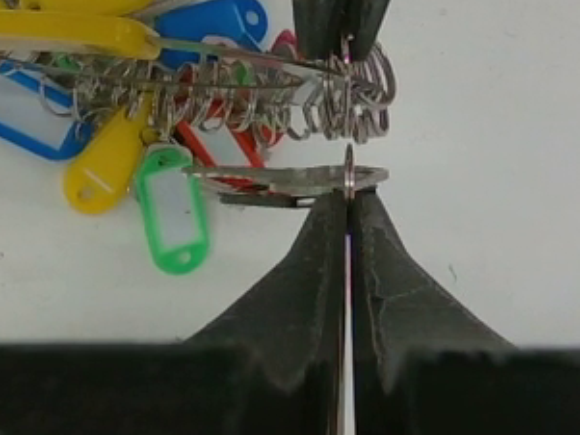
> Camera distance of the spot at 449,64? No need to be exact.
34 centimetres
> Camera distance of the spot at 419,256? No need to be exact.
35 centimetres
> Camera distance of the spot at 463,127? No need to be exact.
35 centimetres
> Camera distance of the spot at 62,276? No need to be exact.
27 centimetres
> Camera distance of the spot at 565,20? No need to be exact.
38 centimetres
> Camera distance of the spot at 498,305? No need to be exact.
38 centimetres
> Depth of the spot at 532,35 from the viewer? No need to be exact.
37 centimetres
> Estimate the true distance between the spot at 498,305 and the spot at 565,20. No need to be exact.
15 centimetres
